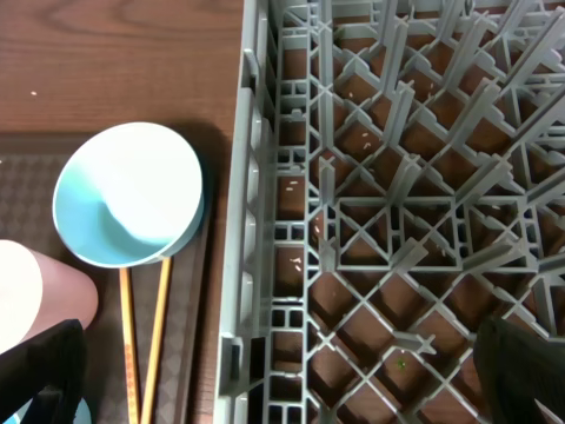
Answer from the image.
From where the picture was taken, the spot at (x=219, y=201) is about 33.9 centimetres away.
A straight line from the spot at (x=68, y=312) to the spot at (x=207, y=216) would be 12.8 centimetres long.
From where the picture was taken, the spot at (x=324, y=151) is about 33.0 centimetres away.
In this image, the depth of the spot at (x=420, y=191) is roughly 30.9 centimetres.
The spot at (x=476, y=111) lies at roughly 26.7 centimetres from the camera.
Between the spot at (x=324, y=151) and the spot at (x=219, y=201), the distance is 10.2 centimetres.
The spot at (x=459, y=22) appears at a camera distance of 34.8 centimetres.
